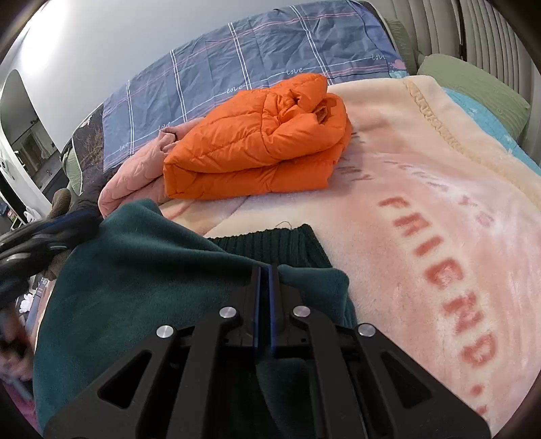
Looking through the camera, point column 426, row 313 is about 97 mm away.
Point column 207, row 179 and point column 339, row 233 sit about 158 mm from each other.
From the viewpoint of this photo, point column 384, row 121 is 348 mm away.
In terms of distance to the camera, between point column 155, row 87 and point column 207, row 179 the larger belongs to point column 155, row 87.
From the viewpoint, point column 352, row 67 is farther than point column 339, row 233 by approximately 428 mm.
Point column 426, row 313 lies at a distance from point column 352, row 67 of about 848 mm.
